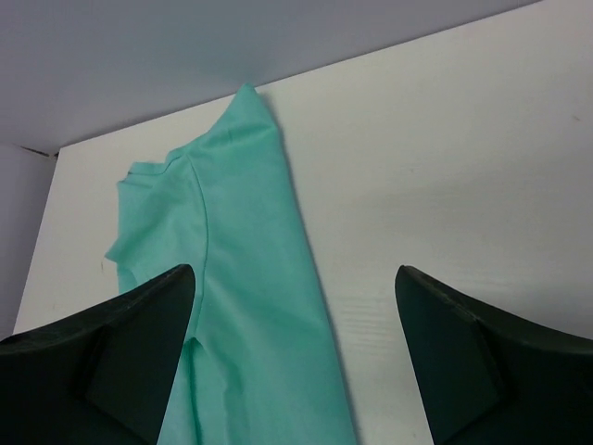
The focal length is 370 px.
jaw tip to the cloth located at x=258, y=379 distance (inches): 6
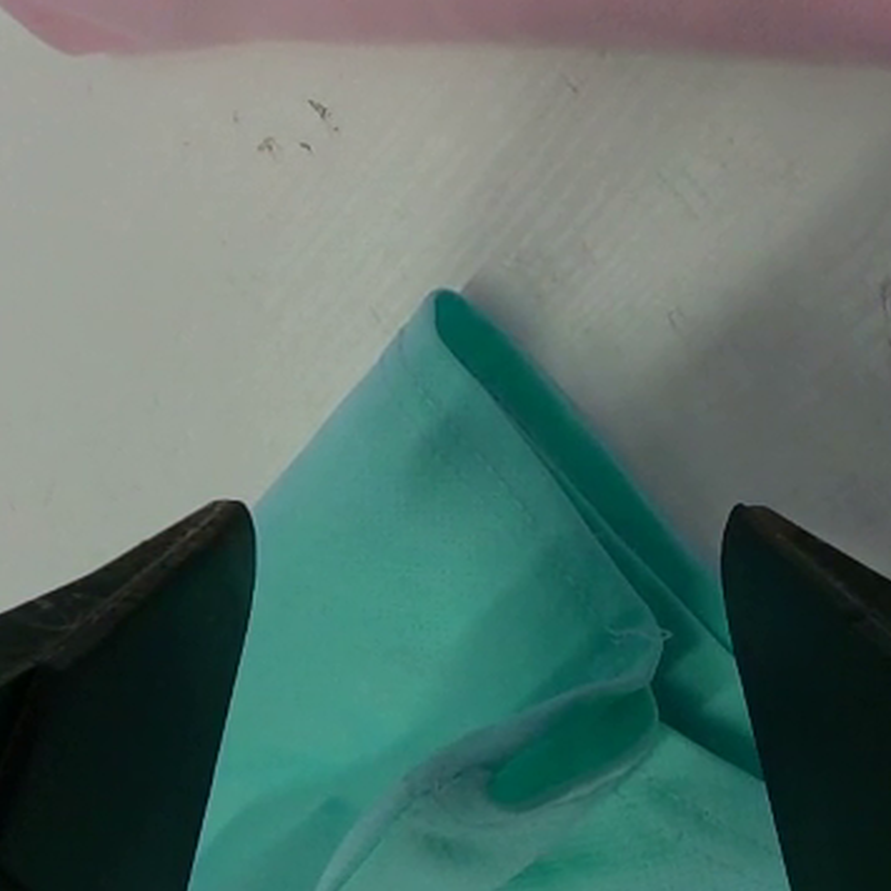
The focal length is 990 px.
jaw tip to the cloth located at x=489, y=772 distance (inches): 3
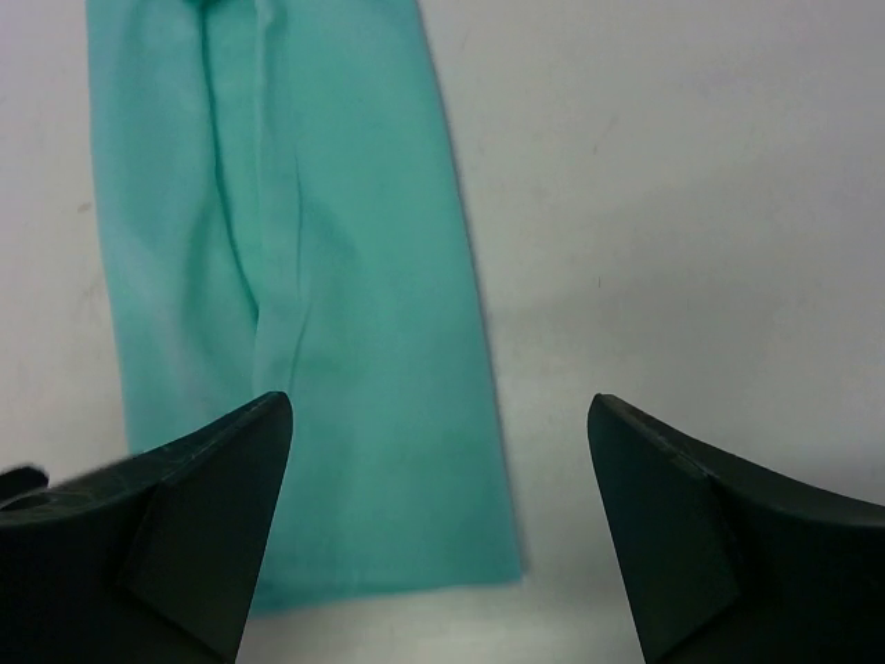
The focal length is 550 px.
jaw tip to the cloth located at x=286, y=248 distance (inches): 7
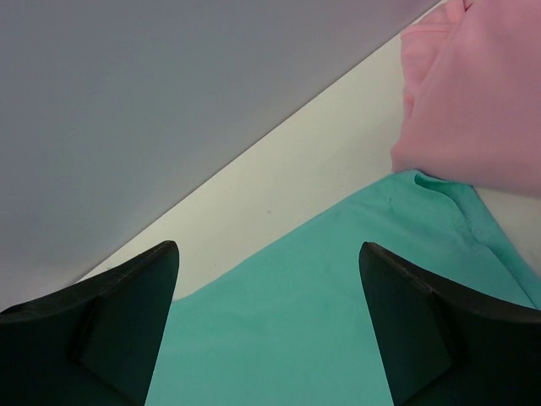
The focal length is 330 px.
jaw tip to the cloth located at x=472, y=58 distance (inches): 9
